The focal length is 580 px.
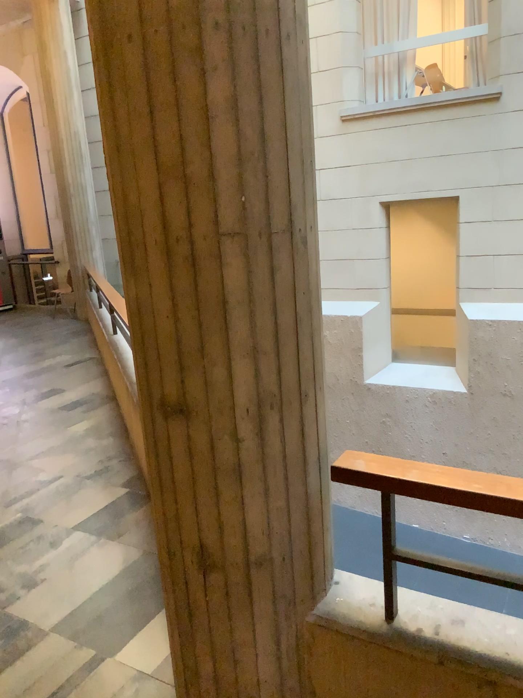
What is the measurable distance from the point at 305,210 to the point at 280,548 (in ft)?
2.93

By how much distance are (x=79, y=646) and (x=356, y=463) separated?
4.77 feet

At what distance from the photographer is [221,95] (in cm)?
127

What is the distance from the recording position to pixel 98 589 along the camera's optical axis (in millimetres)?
2543

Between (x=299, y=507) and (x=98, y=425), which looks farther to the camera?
(x=98, y=425)

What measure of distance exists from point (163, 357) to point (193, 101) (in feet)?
1.96

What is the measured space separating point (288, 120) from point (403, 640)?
1.35 metres

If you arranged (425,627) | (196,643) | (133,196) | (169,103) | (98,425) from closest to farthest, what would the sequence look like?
(169,103) → (133,196) → (425,627) → (196,643) → (98,425)

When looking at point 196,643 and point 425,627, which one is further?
point 196,643

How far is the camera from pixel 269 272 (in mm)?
1393

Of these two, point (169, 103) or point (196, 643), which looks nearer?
point (169, 103)

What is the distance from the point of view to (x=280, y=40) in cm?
132

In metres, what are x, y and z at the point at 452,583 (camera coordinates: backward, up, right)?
(-1.63, -0.68, 0.54)

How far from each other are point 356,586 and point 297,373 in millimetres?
707

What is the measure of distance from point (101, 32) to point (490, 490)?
1.38 meters

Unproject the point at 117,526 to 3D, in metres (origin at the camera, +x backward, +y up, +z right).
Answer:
(-3.05, -0.97, -0.75)

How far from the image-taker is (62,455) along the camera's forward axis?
13.3 ft

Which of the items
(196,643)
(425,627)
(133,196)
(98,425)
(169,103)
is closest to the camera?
(169,103)

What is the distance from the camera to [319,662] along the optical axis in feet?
5.45

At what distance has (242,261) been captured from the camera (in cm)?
136

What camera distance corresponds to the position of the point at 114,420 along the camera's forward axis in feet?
15.0

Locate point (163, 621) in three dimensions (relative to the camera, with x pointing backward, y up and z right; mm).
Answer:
(-2213, -1070, -370)

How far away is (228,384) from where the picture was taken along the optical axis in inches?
55.7
